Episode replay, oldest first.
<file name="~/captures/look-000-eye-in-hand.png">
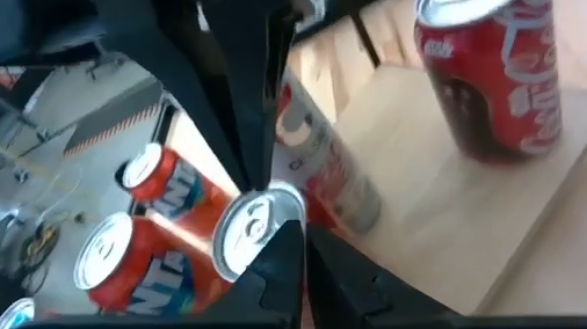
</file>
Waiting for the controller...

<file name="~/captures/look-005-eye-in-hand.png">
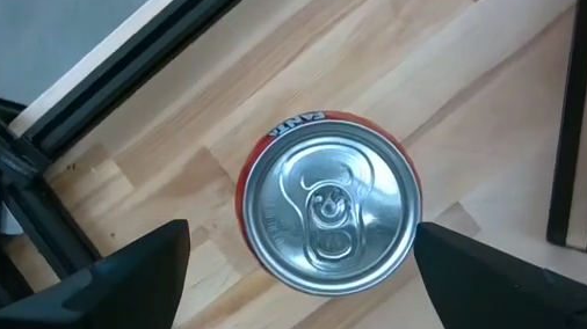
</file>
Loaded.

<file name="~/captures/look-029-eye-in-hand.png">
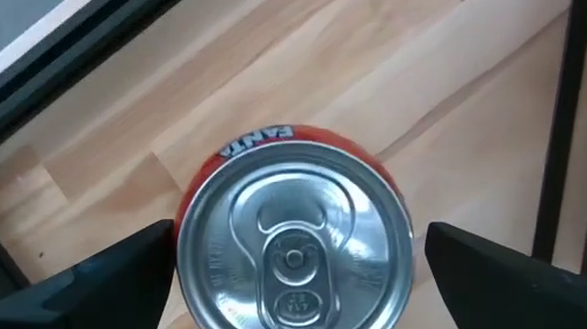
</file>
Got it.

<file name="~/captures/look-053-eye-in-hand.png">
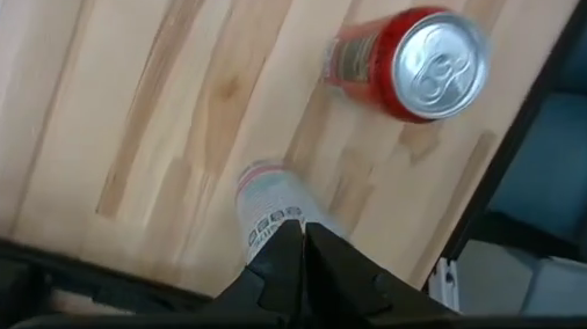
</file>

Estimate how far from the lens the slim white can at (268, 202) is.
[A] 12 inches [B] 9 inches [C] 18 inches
B
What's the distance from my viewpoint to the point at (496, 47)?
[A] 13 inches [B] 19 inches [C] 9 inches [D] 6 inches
A
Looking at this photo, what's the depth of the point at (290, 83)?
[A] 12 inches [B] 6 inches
A
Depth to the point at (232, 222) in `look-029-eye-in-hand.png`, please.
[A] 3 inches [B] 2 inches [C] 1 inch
A
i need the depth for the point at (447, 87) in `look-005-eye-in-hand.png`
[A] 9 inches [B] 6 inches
A
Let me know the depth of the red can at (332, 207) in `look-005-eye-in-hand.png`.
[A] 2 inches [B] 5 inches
B
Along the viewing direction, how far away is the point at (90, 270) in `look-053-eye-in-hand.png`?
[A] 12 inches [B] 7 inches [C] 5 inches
A
